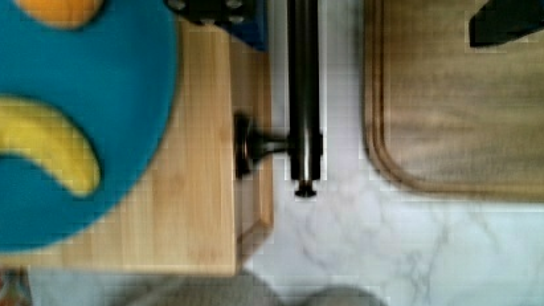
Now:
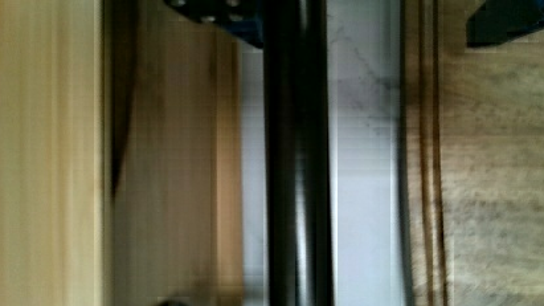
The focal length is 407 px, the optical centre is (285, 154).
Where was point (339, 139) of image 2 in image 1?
[328, 44]
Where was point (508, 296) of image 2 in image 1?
[417, 124]
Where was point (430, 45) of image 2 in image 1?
out of view
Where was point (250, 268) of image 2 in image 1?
[276, 120]
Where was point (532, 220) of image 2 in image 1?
[431, 83]
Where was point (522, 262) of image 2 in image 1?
[424, 106]
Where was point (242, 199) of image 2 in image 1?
[271, 81]
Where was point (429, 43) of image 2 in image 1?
out of view
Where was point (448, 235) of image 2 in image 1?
[386, 93]
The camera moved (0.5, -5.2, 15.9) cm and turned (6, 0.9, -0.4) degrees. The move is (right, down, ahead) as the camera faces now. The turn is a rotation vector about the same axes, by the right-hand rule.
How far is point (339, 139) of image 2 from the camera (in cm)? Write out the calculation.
In image 1: (328, 44)
Lens distortion: small
Without the rotation = (328, 44) rotated by (-6, -0.9, 0.4) degrees = (321, 89)
Parallax in y = 89 - 139 = -50 px
Pixels from centre = 89 - 154 = -65 px
Depth = (focal length * move down - pixels from centre * move ahead) / parallax = (407 * (-5.2) - (-65) * 15.9) / (-50) = (-2116.4 - (-1033.5)) / (-50) = -1082.9 / (-50) = 21.7 cm
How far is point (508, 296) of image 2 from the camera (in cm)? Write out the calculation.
In image 1: (417, 124)
Lens distortion: small
Without the rotation = (417, 124) rotated by (-6, -0.9, 0.4) degrees = (410, 168)
Parallax in y = 168 - 296 = -128 px
Pixels from centre = 168 - 154 = 14 px
Depth = (focal length * move down - pixels from centre * move ahead) / parallax = (407 * (-5.2) - 14 * 15.9) / (-128) = (-2116.4 - 222.6) / (-128) = -2339 / (-128) = 18.3 cm
